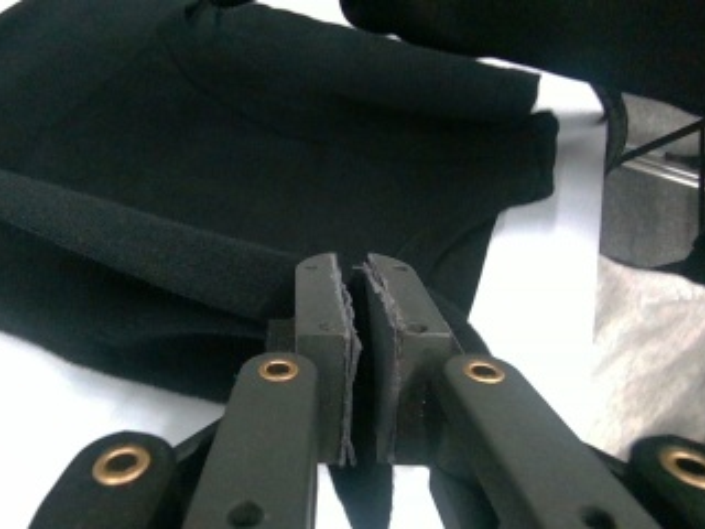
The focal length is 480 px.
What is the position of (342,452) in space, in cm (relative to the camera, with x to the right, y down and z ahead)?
(-0.2, 3.3, 8.4)

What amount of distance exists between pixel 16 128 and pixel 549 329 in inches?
10.98

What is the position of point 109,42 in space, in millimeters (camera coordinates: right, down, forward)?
(-151, -137, 282)

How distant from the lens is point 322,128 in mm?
259

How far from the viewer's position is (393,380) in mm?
81

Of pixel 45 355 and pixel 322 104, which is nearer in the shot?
pixel 45 355

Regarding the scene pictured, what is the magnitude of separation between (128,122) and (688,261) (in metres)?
0.52

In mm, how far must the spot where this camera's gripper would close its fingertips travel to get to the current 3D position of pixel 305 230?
113

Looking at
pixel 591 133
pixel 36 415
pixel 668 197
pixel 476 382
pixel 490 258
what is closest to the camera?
pixel 476 382

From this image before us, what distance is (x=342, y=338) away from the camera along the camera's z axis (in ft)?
0.27

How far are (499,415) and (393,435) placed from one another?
25mm

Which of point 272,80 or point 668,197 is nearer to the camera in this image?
point 272,80

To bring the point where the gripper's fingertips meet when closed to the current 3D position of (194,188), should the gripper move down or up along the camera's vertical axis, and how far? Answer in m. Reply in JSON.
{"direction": "up", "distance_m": 0.044}

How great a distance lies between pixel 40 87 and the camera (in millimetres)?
254

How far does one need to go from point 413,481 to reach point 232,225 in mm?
129

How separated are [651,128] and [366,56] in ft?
4.30

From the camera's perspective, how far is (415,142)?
10.38 inches

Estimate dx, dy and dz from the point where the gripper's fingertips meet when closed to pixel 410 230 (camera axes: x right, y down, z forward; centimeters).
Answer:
(2.8, -2.4, 11.8)

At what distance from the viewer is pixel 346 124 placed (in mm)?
263

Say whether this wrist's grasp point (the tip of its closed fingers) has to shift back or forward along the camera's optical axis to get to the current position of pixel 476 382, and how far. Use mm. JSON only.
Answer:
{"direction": "back", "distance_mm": 44}

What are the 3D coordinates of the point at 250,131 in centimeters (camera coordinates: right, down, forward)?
(-5.5, -7.1, 25.0)

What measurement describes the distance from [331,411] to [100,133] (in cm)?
22.3

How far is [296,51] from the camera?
29.2 cm

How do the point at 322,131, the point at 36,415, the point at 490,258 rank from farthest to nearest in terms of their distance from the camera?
the point at 322,131
the point at 490,258
the point at 36,415

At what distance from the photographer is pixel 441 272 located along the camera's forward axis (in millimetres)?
220

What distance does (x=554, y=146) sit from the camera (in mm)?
275
